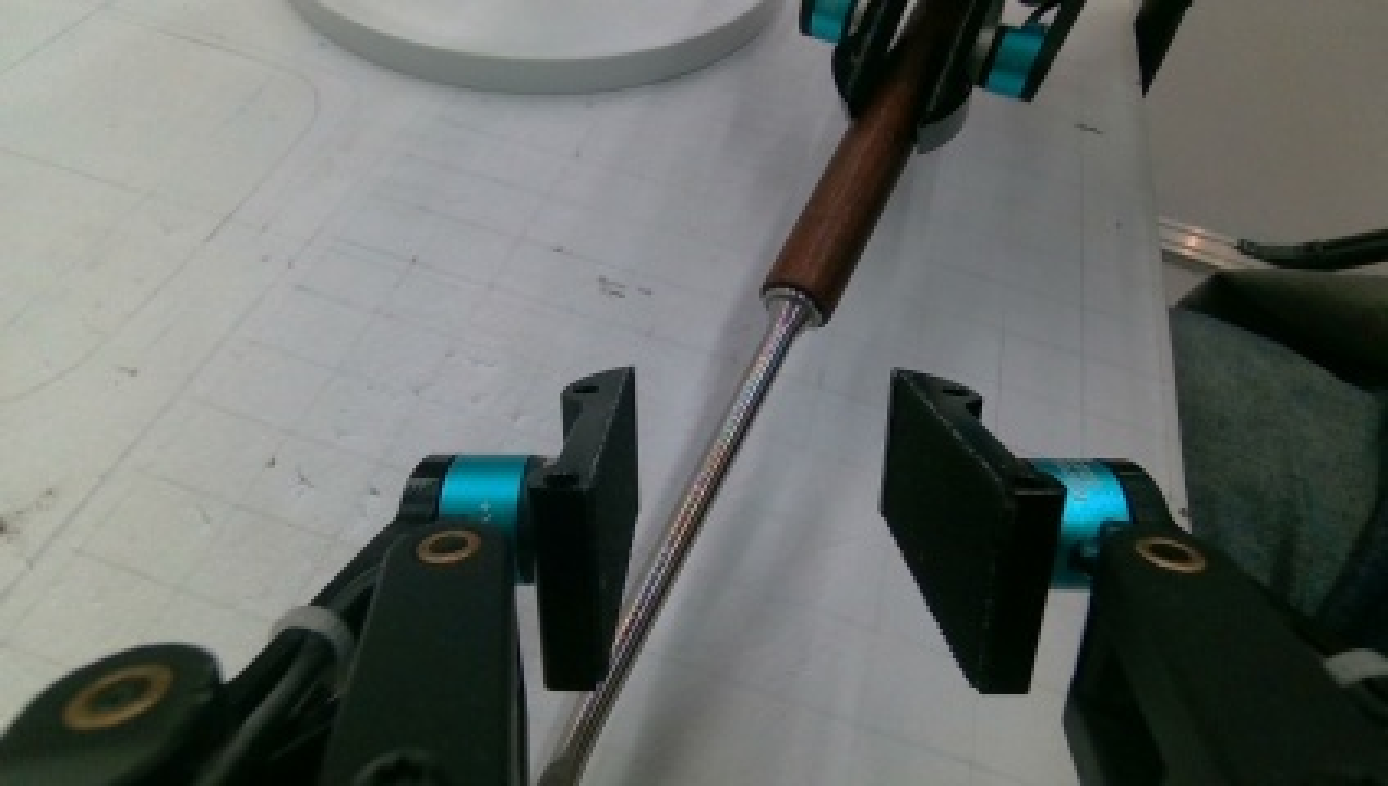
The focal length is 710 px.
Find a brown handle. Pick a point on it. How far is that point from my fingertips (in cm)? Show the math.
Where the fingertips would meet: pixel (758, 432), depth: about 11.2 cm
Brown handle: pixel (839, 214), depth: about 15.9 cm
Ahead = object depth - fingertip depth = 15.9 - 11.2 = 4.7 cm
Right of the fingertips: about 2.3 cm
Down from the fingertips: about -4.6 cm
Straight-line distance = sqrt(ahead^2 + right^2 + down^2) = sqrt(4.7^2 + 2.3^2 + (-4.6)^2) = 7.0 cm
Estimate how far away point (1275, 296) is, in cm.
33.9
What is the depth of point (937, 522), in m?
0.087
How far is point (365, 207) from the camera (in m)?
0.211
